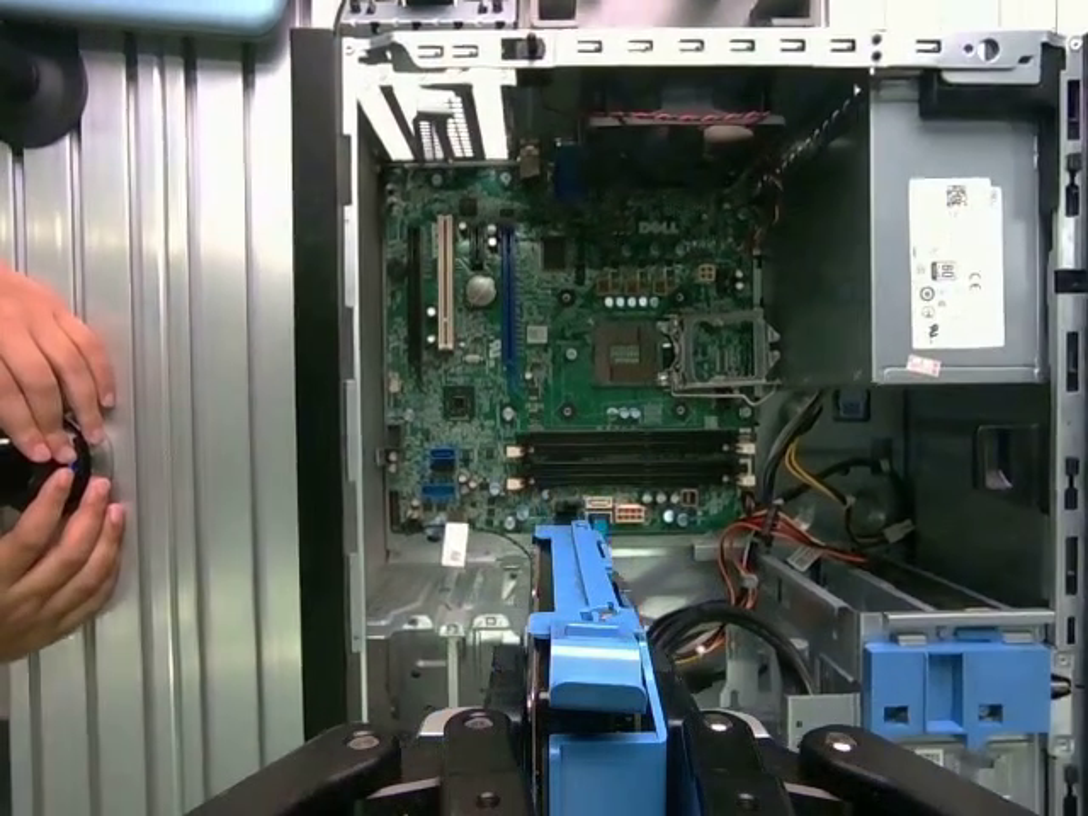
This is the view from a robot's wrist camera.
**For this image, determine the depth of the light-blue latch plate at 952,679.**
Roughly 30.2 cm

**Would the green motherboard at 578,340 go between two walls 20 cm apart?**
Nope

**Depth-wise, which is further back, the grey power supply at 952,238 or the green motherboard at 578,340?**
The green motherboard

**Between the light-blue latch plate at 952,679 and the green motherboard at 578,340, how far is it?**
Roughly 27.5 cm

